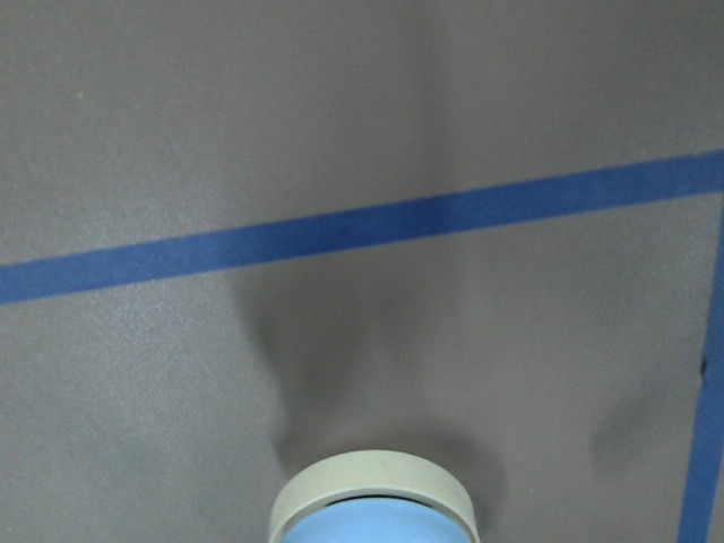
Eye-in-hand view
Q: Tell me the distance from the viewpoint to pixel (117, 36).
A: 11.6 centimetres from the camera.
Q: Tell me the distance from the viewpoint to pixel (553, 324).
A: 15.1 centimetres from the camera.
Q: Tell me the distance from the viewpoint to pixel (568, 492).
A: 18.1 centimetres from the camera.
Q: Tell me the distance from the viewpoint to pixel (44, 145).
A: 12.6 centimetres from the camera.
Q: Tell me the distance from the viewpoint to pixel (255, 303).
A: 14.6 centimetres from the camera.
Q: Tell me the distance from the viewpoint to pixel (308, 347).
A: 15.3 centimetres from the camera.
